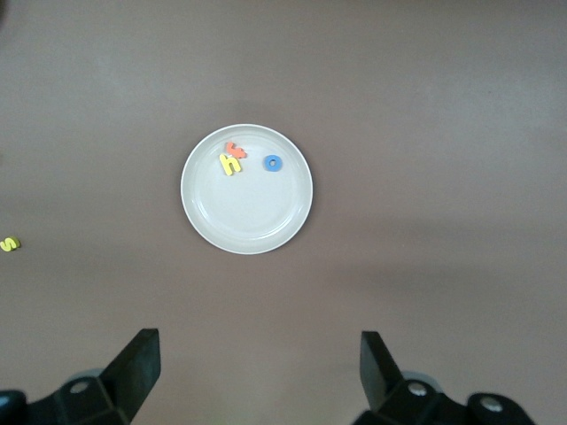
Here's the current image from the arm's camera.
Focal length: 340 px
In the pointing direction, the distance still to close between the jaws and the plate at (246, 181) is 0.382 metres.
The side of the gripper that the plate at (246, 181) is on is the left.
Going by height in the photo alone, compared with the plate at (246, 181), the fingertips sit lower.
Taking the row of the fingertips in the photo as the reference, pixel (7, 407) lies below it.
